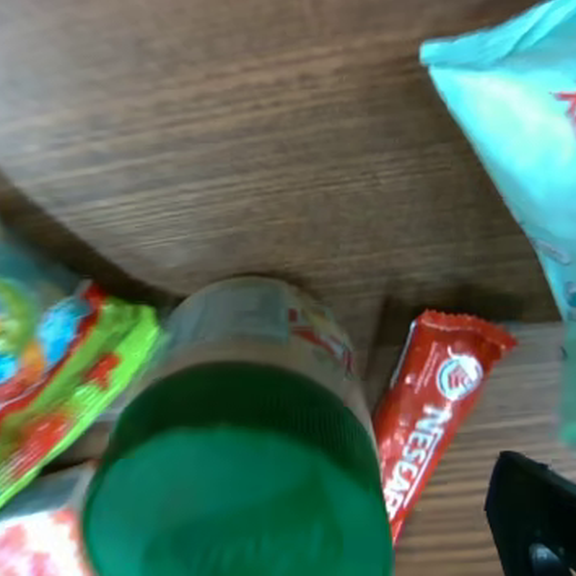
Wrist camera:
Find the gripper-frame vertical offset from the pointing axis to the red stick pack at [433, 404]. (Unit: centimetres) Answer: The up/down offset of the red stick pack at [433, 404] from the tool axis, in the gripper's own frame, is 3.6 cm down.
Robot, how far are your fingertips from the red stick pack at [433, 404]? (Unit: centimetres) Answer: The fingertips are 9.9 cm from the red stick pack at [433, 404].
